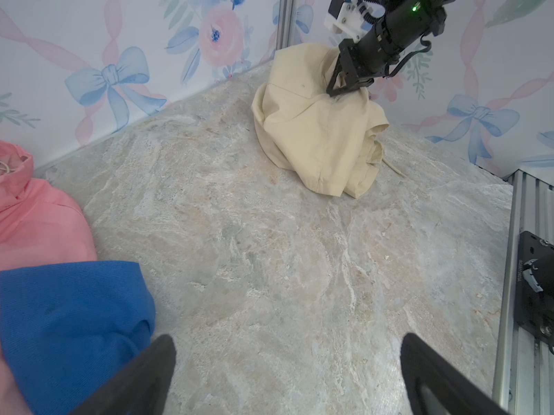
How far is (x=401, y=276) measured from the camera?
360 millimetres

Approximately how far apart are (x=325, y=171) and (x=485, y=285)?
12.64 inches

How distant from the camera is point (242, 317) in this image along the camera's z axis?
30.5cm

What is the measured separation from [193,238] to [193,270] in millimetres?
49

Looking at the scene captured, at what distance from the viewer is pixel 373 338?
30.6 centimetres

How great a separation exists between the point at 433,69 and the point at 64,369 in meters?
0.798

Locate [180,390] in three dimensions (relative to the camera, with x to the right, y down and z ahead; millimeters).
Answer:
(-105, 188, 259)

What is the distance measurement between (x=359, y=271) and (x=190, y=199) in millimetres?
297

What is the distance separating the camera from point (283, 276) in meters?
0.341

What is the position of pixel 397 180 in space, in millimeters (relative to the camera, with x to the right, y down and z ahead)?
(256, -53, 480)

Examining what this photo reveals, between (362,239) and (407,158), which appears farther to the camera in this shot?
(407,158)

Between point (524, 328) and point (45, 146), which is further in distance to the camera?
point (45, 146)

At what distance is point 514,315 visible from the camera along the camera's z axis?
0.342m

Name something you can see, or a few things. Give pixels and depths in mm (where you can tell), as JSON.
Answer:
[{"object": "thin cord", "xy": [392, 167]}, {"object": "pink garment", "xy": [14, 222], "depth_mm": 318}, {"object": "blue cloth", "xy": [69, 316], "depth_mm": 235}]

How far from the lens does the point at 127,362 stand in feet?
0.816

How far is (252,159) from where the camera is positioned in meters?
0.464

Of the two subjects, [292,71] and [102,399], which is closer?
[102,399]

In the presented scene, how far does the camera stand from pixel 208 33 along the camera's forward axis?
543mm
